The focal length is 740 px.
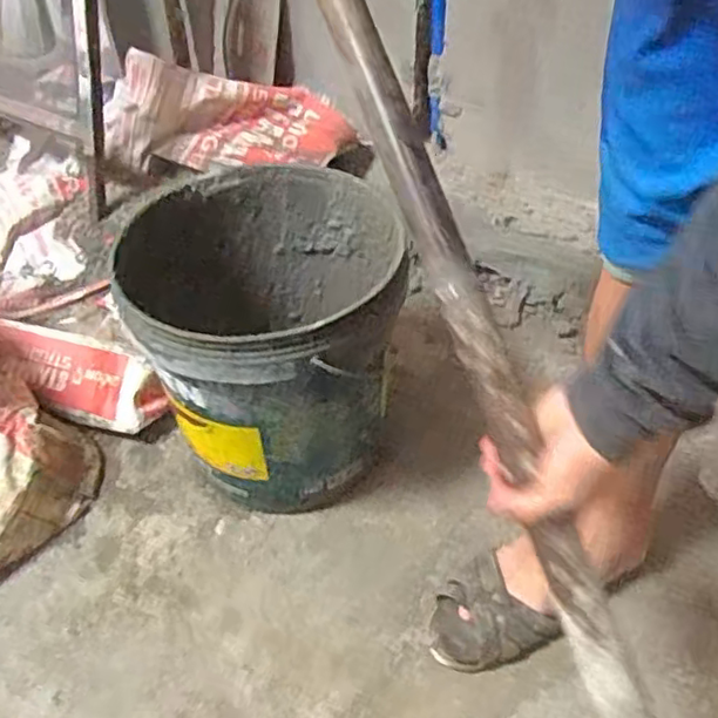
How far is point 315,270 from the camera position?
0.963 meters

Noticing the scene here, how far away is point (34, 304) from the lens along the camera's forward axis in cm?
117.1

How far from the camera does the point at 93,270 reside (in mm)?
1220

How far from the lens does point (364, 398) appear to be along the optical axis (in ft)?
2.637

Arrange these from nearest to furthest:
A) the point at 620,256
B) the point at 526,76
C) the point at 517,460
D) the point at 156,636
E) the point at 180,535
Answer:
the point at 517,460, the point at 620,256, the point at 156,636, the point at 180,535, the point at 526,76

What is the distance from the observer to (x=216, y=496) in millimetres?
928

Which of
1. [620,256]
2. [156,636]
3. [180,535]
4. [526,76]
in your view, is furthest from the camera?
[526,76]

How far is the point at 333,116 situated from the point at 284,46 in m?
0.195

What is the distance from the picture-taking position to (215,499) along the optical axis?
3.044 feet

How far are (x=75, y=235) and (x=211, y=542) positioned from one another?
2.107 ft

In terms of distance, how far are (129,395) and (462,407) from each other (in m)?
0.466

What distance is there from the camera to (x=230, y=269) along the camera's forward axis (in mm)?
935

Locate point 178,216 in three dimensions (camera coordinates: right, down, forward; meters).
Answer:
(-0.209, -0.166, 0.860)

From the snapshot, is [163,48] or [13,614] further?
[163,48]

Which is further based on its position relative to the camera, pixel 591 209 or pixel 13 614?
pixel 591 209

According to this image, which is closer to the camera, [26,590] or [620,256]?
[620,256]

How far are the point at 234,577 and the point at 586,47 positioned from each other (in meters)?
0.945

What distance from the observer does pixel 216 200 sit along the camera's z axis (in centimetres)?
88.2

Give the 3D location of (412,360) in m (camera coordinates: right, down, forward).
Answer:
(0.077, 0.003, 1.061)

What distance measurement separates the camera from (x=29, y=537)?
880 millimetres

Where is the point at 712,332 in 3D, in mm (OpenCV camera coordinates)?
(180, -13, 376)

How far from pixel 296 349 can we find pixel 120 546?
0.391 metres

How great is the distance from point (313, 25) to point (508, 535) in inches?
41.89
